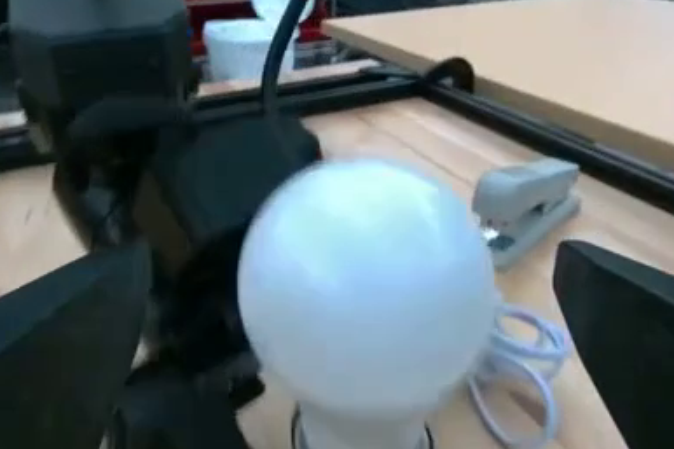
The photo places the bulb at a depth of 0.12m.
